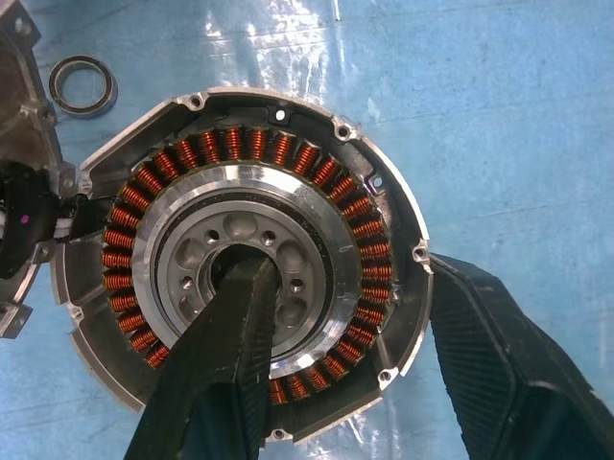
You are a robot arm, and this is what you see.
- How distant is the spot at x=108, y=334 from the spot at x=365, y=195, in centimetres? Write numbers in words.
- Eight centimetres.
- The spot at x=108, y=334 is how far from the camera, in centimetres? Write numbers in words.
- Eleven centimetres.
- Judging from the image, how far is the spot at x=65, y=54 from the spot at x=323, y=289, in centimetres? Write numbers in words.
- Twelve centimetres.
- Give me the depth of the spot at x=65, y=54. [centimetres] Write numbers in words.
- Thirteen centimetres.
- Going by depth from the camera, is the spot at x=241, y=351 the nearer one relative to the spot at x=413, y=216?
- Yep.
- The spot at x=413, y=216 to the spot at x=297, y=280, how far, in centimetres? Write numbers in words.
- Three centimetres.
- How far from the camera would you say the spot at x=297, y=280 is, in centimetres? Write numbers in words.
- Ten centimetres.
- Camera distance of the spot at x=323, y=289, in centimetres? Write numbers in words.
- Ten centimetres.
